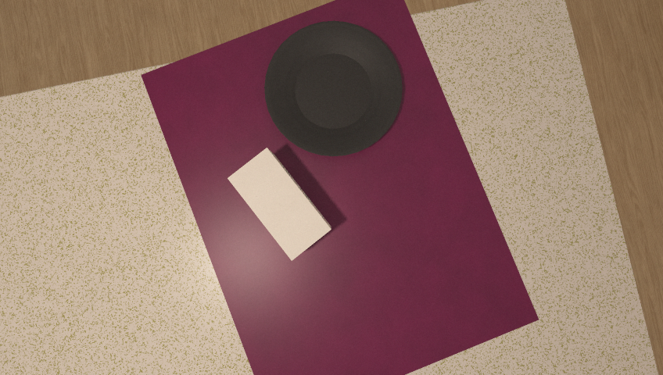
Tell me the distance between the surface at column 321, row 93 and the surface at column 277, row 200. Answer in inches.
7 inches
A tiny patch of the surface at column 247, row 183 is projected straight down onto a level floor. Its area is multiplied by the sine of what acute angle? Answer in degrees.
90 degrees
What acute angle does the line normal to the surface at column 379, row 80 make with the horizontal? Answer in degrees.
68 degrees
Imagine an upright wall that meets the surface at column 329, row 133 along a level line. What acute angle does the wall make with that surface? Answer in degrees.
67 degrees
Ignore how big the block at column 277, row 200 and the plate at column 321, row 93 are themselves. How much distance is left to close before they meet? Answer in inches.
1 inch
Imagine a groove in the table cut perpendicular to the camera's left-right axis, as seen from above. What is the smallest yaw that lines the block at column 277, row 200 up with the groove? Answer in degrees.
40 degrees
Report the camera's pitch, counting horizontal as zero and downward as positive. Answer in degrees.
87 degrees
